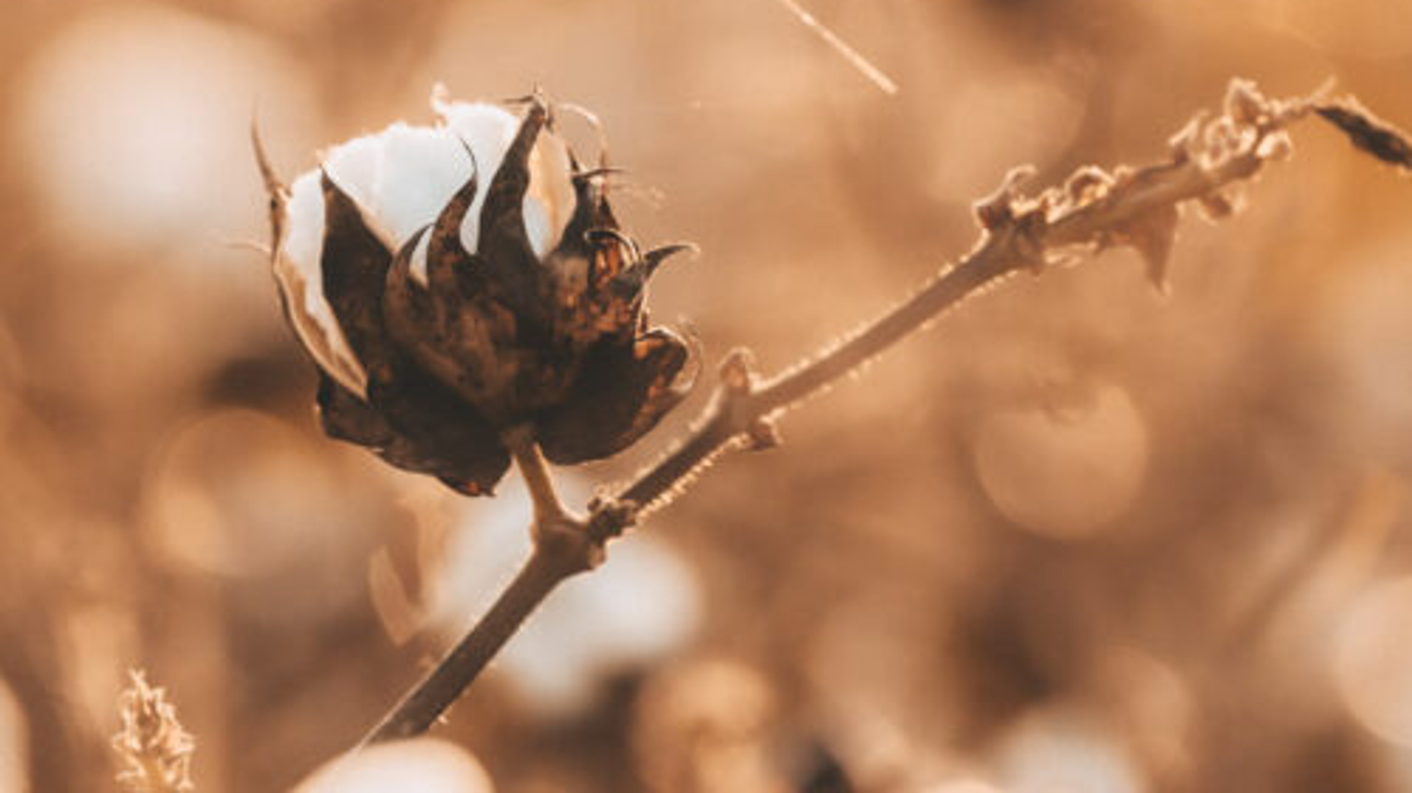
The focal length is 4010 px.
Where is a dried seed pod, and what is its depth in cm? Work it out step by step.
Location: (473, 297)
Opposite edges: (266, 165), (653, 424)
Size in the image = √((653 - 266)² + (424 - 165)²) = 466 px
Real size ≈ 4.8 cm
Distance = focal length × real size / size in the image = 4010 × 4.8 / 466 = 41.3 cm
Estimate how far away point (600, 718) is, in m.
0.608
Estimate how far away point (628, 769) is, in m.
0.608
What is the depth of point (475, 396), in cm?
41.2
